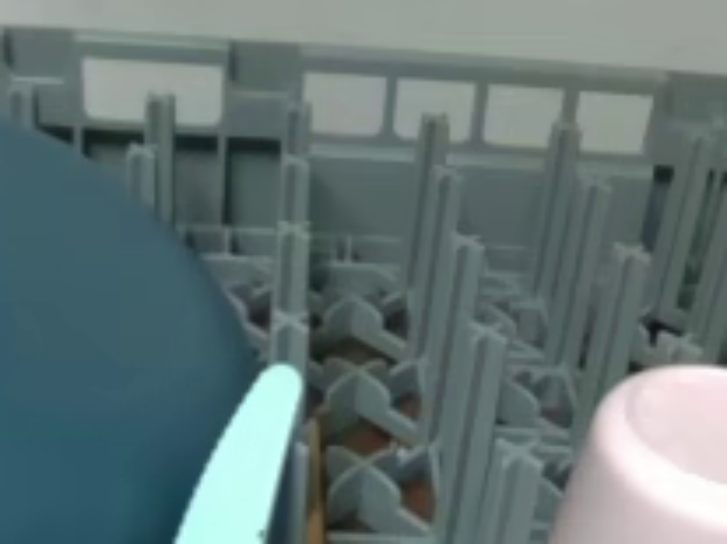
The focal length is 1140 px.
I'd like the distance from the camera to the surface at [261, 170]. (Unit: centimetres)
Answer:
50.2 cm.
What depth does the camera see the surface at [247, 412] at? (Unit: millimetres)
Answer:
260 mm.
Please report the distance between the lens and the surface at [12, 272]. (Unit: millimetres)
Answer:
282 mm.
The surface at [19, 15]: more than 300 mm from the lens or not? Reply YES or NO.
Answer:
YES.
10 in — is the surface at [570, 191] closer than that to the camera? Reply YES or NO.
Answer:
NO.
